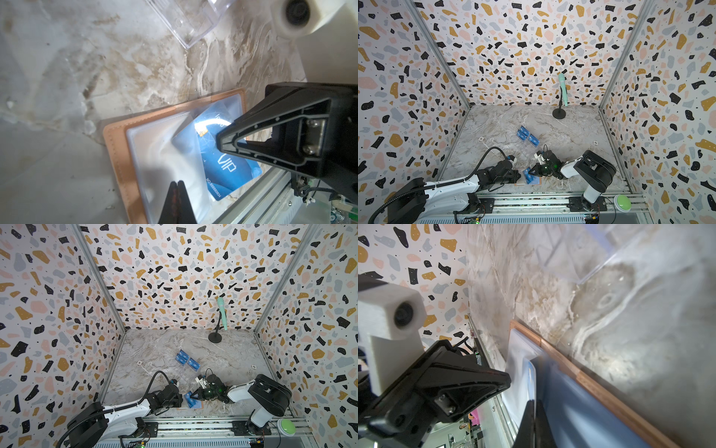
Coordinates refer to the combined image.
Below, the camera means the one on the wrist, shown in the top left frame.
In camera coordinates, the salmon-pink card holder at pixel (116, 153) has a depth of 9 cm.
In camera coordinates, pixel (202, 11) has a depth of 13 cm.
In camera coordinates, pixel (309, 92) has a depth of 10 cm.
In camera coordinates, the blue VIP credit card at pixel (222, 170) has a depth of 12 cm.
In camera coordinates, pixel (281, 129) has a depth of 12 cm.
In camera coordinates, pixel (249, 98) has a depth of 18 cm.
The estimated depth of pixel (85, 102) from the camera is 8 cm.
